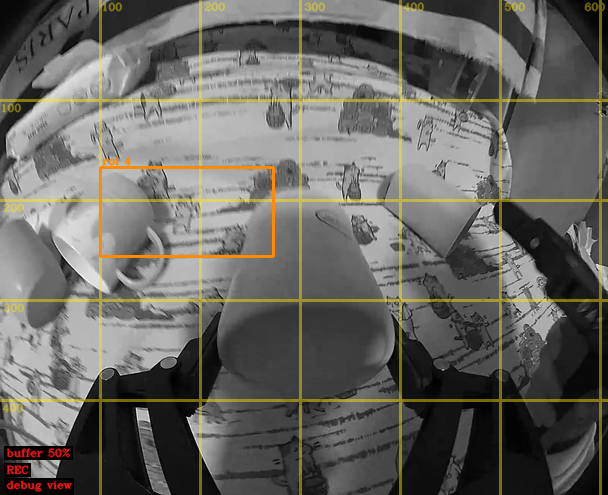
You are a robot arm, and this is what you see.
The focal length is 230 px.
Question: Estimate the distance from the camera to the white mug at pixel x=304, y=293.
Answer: ~0.074 metres.

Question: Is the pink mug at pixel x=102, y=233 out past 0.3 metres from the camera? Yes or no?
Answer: No.

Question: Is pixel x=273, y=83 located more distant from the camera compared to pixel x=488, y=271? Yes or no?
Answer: No.

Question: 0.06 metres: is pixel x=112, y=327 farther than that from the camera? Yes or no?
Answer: Yes.

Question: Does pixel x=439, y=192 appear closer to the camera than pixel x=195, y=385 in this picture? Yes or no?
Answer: No.

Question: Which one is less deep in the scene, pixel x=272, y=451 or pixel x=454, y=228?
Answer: Pixel x=272, y=451.

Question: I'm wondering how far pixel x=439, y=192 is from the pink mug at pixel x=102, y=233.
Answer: ~0.326 metres.

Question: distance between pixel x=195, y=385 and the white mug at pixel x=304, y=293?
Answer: ~0.051 metres.

